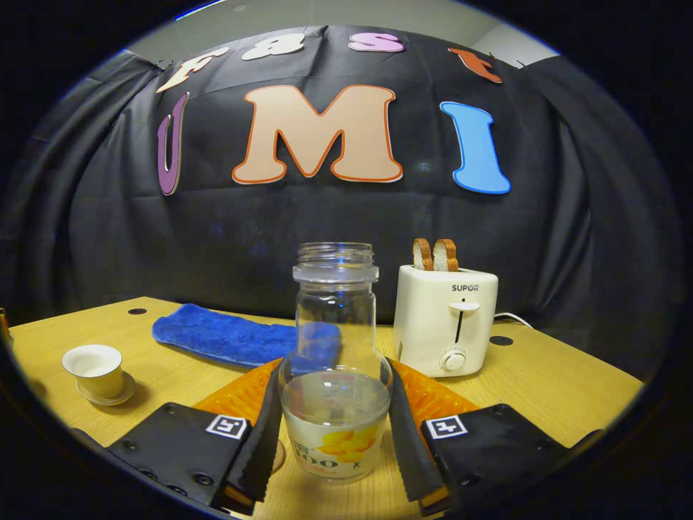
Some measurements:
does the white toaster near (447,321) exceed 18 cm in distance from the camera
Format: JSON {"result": true}
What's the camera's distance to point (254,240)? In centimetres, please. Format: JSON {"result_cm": 46.4}
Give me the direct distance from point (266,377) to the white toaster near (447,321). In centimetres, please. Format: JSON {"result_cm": 23.3}
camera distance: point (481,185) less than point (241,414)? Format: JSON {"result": false}
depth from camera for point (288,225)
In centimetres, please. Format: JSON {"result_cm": 45.7}
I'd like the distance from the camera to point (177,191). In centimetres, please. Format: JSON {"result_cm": 41.9}
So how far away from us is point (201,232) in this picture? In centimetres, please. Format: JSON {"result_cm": 45.6}
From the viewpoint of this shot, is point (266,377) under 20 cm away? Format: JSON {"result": true}
